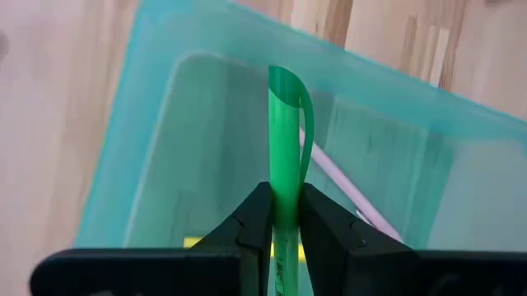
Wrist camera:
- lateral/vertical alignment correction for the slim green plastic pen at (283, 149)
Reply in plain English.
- To line the gripper up with the slim green plastic pen at (283, 149), it should move 0.1 inches left and 0.9 inches up.
